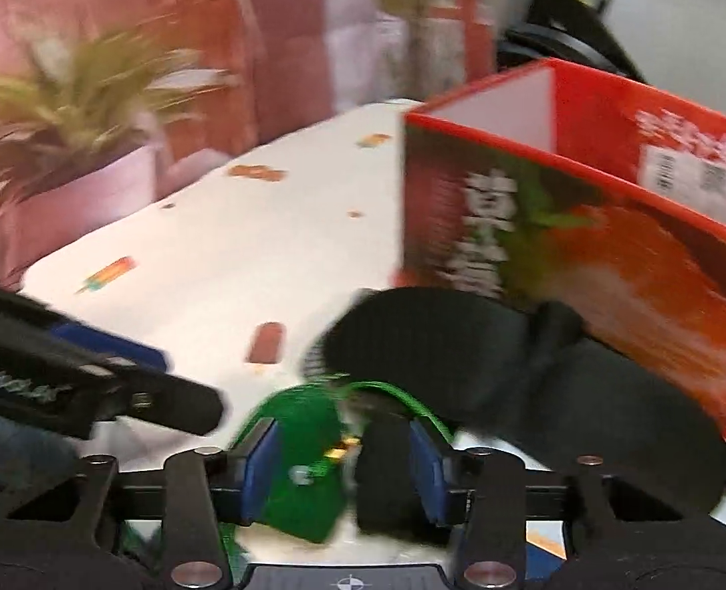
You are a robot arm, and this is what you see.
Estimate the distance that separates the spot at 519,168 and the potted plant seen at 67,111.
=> around 14.5 inches
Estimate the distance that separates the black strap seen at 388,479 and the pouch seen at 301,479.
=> around 1.5 inches
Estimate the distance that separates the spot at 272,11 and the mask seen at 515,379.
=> around 18.2 inches
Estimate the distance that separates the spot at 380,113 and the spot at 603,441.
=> around 21.2 inches
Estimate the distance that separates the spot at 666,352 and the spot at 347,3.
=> around 21.3 inches
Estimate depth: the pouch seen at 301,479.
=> around 7.4 inches
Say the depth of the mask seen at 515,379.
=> around 8.7 inches
